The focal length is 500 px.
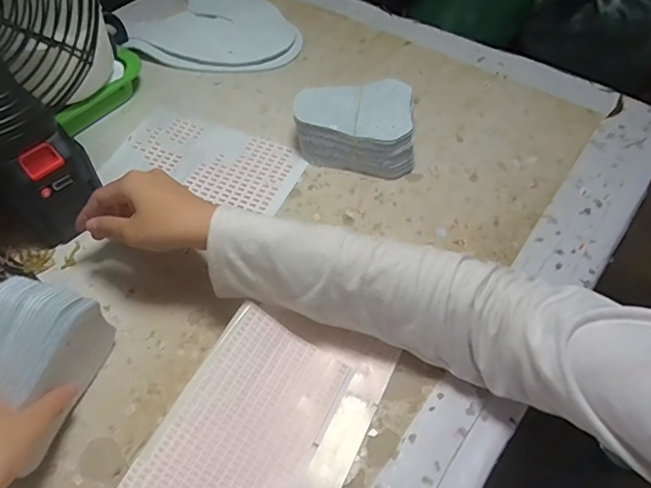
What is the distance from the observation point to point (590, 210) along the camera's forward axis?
495mm

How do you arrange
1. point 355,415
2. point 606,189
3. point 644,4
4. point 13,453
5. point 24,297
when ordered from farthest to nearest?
point 644,4
point 606,189
point 355,415
point 24,297
point 13,453

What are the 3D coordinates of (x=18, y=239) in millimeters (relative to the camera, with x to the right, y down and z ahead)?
(-307, -4, 485)

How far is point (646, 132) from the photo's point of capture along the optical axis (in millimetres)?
557

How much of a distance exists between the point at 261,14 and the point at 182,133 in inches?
10.05

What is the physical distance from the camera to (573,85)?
613 mm

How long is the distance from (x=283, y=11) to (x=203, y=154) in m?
0.295

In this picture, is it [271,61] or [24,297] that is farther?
[271,61]

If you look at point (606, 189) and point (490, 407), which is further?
point (606, 189)

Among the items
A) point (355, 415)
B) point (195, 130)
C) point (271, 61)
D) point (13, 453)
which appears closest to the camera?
point (13, 453)

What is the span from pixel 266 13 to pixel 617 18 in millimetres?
1456

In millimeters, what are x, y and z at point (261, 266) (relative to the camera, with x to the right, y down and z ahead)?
(-48, 17, 371)

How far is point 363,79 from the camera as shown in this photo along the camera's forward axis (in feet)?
1.973

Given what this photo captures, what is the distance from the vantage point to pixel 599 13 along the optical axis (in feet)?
5.431

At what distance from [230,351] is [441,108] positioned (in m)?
0.370

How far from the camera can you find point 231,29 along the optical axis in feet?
2.237

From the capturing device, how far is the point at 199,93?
0.611m

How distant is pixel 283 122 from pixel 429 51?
223mm

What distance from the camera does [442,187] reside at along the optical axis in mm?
517

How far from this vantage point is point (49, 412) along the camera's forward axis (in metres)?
0.327

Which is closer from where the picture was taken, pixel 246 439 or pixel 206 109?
pixel 246 439

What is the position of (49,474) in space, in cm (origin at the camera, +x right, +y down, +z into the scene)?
(-20.1, 16.8, 35.9)

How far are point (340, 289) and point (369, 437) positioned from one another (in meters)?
0.113
